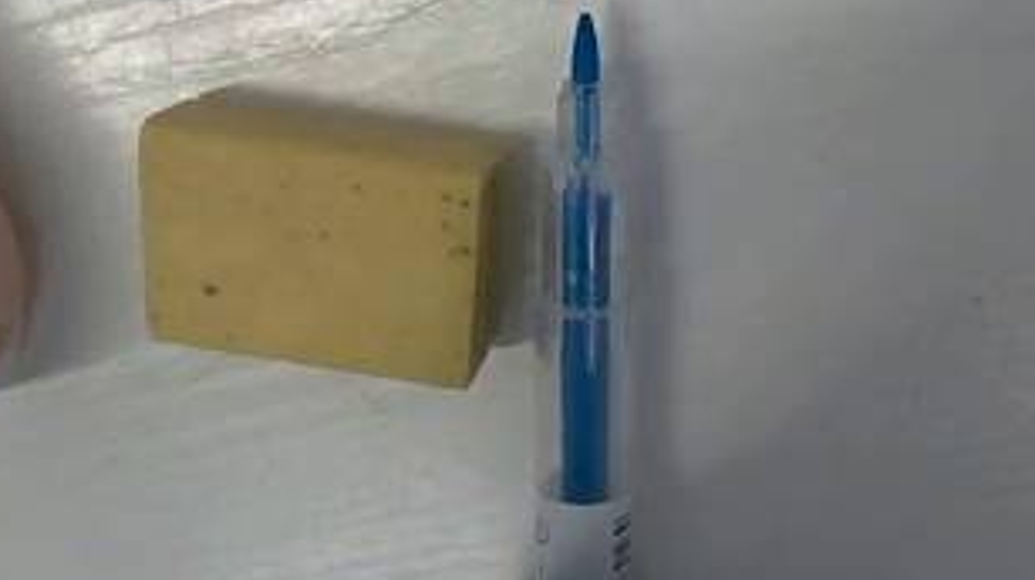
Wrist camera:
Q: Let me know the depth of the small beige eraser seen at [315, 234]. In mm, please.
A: 121 mm.
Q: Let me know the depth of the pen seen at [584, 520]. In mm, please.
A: 137 mm.
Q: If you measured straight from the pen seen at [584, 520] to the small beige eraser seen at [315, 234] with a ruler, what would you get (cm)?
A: 3.9 cm.
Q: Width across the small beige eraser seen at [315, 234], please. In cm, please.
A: 3.3 cm.
